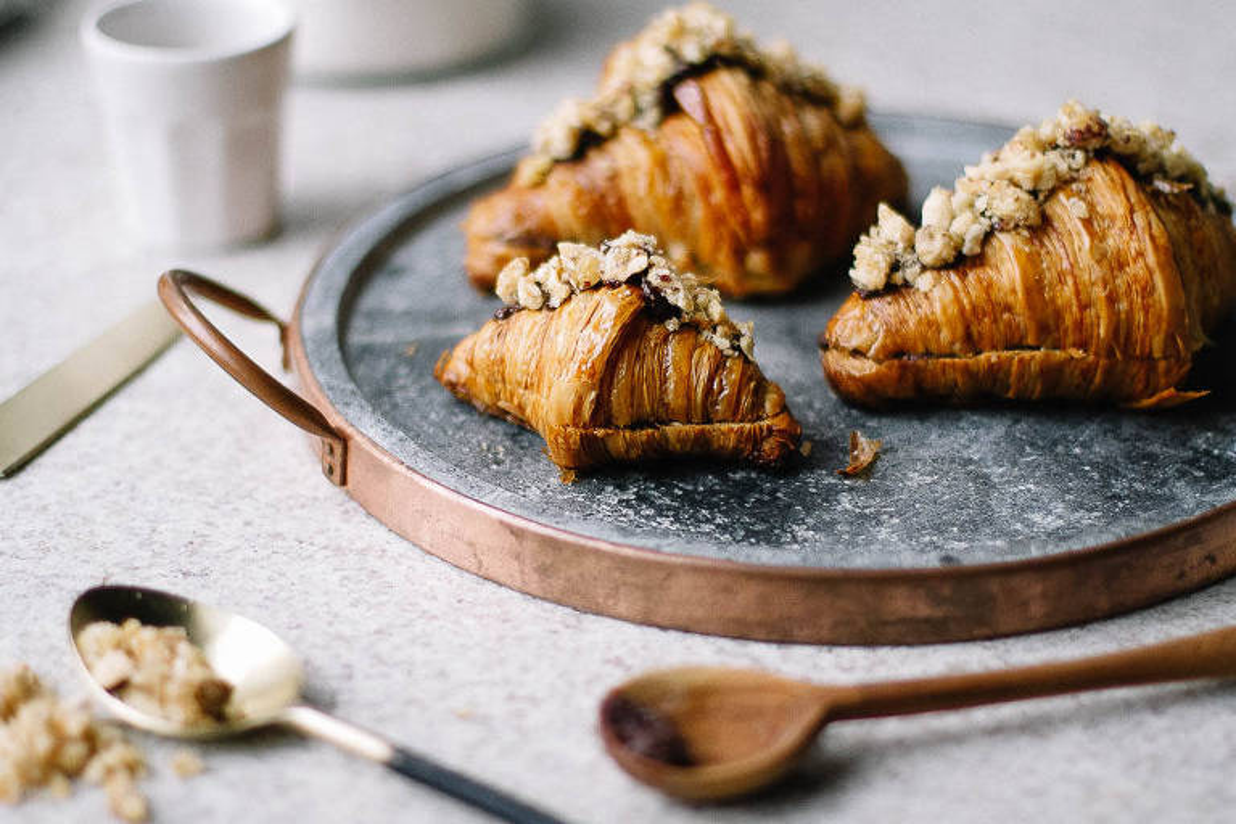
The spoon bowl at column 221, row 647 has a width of 34 millimetres.
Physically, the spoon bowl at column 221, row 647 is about 61 millimetres in length.
